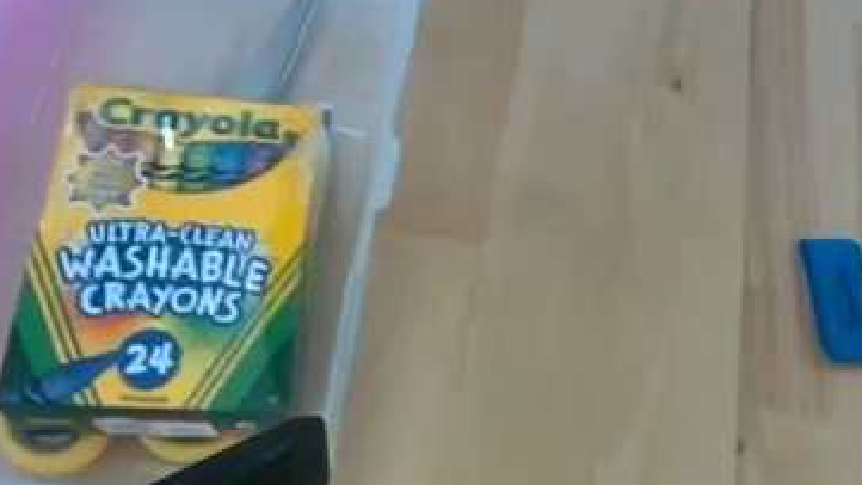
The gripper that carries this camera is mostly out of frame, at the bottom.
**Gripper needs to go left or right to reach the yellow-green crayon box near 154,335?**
left

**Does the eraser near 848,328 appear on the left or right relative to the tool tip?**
right

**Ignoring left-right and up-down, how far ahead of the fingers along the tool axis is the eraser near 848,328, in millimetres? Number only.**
164

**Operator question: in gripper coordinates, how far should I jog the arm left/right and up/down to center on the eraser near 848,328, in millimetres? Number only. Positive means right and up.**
(102, -37)

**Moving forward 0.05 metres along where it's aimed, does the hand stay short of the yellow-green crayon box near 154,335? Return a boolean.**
true

